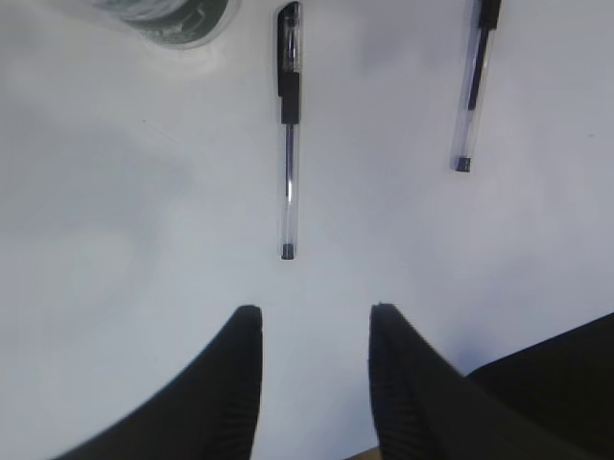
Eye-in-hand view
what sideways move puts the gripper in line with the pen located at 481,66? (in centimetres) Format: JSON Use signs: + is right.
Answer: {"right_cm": 9.8}
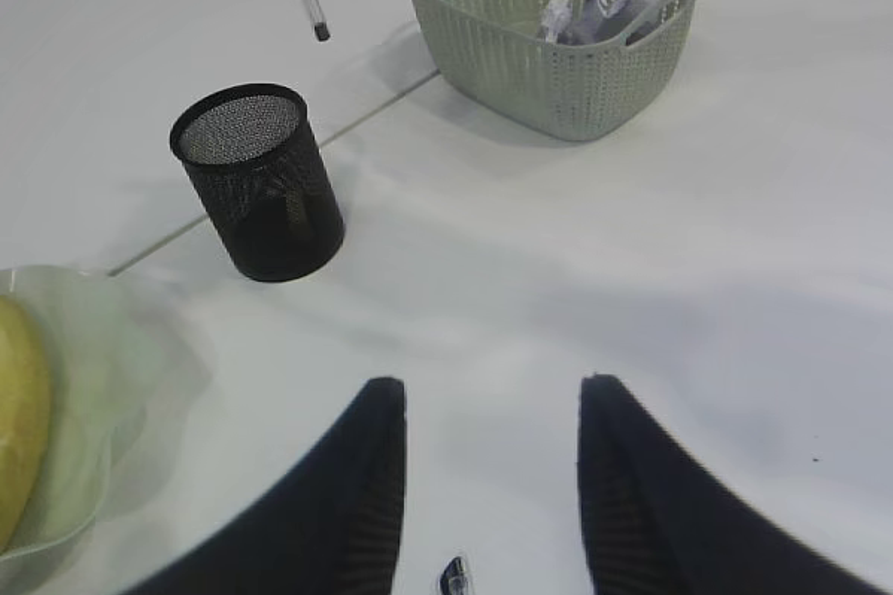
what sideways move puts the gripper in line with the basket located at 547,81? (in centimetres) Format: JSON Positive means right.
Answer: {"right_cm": 4.5}
